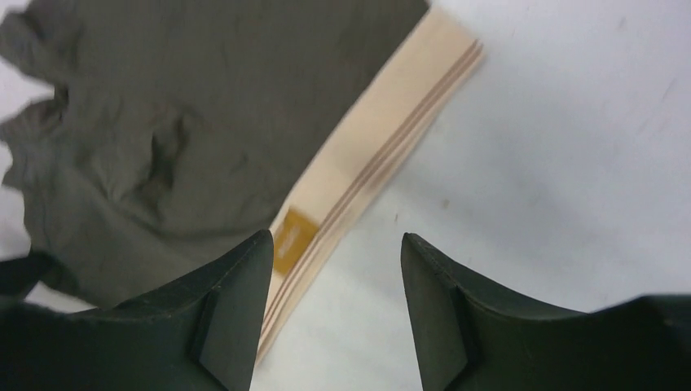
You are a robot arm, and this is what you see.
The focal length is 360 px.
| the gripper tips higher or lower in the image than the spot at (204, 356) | Higher |
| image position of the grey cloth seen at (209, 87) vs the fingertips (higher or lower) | Higher |
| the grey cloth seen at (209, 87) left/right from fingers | Left by 3 inches |
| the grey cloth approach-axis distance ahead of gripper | 4 inches |
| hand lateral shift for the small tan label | Left by 1 inch |
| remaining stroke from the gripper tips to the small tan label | 2 inches |
